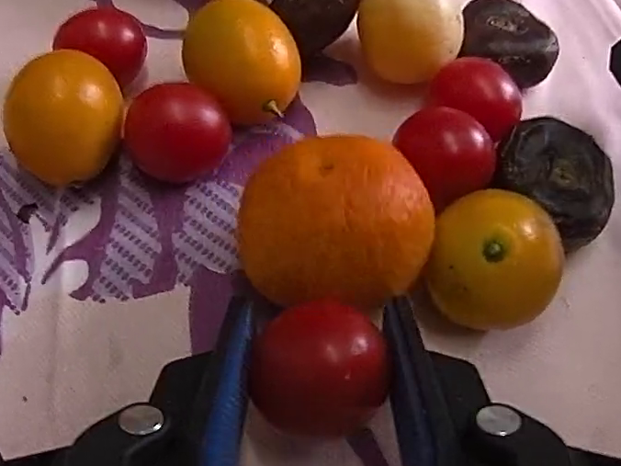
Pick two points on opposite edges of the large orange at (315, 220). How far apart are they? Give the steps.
Actual span: about 4.5 cm
Endpoints: (237, 217), (434, 226)
Apparent span = sqrt((434 - 237)^2 + (226 - 217)^2) = 197 px
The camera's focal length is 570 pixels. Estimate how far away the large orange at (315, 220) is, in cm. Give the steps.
Distance from the camera = focal length * actual span / apparent span = 570 * 4.5 / 197 = 13.0 cm
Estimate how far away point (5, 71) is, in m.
0.185
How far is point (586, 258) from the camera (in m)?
0.161
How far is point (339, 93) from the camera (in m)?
0.192
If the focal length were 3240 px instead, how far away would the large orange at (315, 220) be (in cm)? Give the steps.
Distance from the camera = focal length * actual span / apparent span = 3240 * 4.5 / 197 = 74.0 cm
